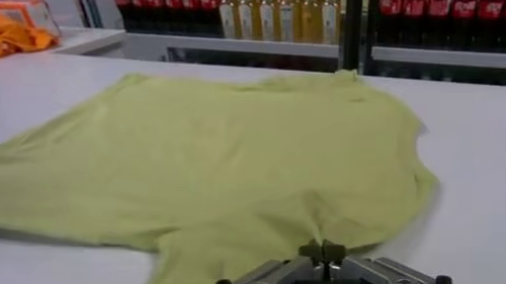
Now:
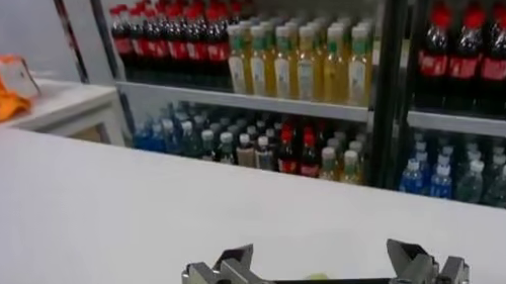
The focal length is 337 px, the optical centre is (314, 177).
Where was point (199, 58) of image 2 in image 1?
[193, 6]
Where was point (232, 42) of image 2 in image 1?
out of view
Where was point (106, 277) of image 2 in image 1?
[171, 112]
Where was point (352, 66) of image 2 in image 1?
[325, 9]
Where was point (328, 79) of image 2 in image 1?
[305, 22]
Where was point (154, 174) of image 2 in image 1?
[182, 72]
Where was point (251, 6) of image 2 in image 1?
out of view
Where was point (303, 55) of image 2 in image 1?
[283, 1]
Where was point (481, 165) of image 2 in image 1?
hidden
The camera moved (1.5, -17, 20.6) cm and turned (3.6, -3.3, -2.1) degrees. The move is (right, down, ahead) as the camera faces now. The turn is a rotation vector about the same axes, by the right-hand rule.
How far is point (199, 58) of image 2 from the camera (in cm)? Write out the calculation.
In image 1: (193, 6)
Lens distortion: small
Without the rotation = (193, 6) rotated by (-3.6, 3.3, 2.1) degrees = (223, 31)
Shift in y = 31 − 58 = -27 px
Pixels from centre = 31 − 177 = -146 px
Depth = (focal length × move down − pixels from centre × move ahead) / shift = (337 × (-17) − (-146) × 20.6) / (-27) = (-5729 − (-3007.6)) / (-27) = -2721.4 / (-27) = 100.8 cm
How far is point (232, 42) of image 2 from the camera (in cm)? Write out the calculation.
In image 1: out of view, so can't triangulate
Depth ≈ 96.3 cm
